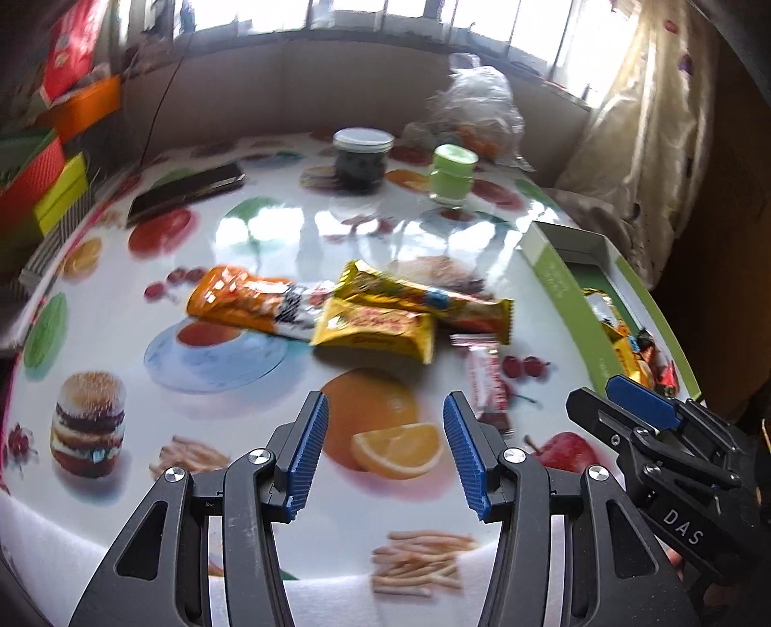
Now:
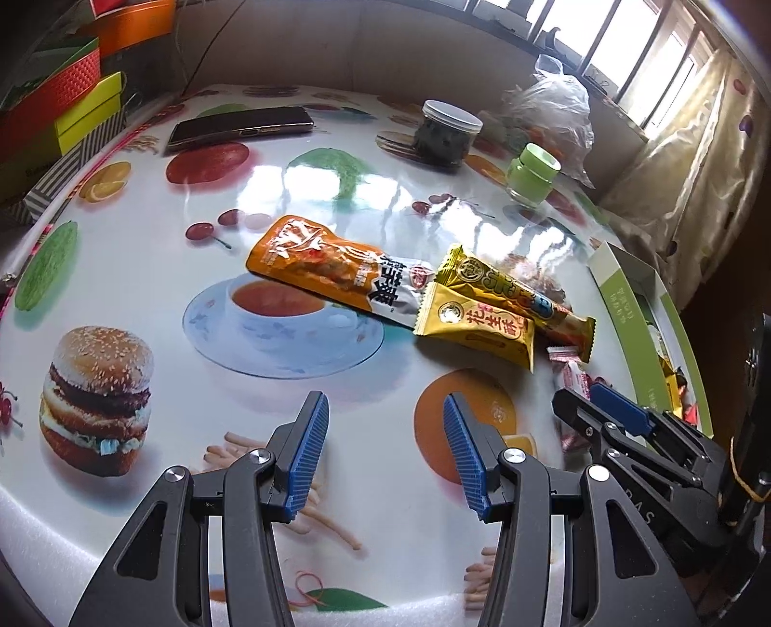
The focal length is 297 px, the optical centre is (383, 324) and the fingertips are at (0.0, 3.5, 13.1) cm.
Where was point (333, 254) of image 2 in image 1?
[244, 293]
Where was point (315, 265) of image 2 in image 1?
[233, 303]
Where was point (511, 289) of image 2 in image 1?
[401, 290]
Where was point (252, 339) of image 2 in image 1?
[189, 366]
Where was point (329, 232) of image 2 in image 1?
[249, 273]
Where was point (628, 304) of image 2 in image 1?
[561, 277]
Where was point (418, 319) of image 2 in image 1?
[314, 332]
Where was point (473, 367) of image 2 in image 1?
[367, 365]
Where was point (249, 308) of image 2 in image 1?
[188, 344]
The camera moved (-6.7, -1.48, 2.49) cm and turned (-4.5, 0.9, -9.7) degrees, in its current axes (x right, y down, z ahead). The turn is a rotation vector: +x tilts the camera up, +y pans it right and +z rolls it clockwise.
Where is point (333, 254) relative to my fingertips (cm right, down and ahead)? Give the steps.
Same point in image 1: (244, 293)
Lens distortion: too large to triangulate
Estimated depth ≈ 16.9 cm
Right of the camera = (x - centre x) · depth / focal length = (333 - 383) · 16.9 / 297 = -2.8 cm
Down from the camera = (y - centre y) · depth / focal length = (254 - 324) · 16.9 / 297 = -4.0 cm
From the fingertips = (right, down, depth) - fingertips = (-2.8, -4.0, 16.9) - (0.0, 3.5, 13.1) = (-2.8, -7.5, 3.8) cm
Between the fingers? no
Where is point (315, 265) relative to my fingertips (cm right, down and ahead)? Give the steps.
Same point in image 1: (233, 303)
Lens distortion: too large to triangulate
Estimated depth ≈ 16.5 cm
Right of the camera = (x - centre x) · depth / focal length = (315 - 383) · 16.5 / 297 = -3.8 cm
Down from the camera = (y - centre y) · depth / focal length = (265 - 324) · 16.5 / 297 = -3.3 cm
From the fingertips = (right, down, depth) - fingertips = (-3.8, -3.3, 16.5) - (0.0, 3.5, 13.1) = (-3.8, -6.8, 3.4) cm
Between the fingers? no
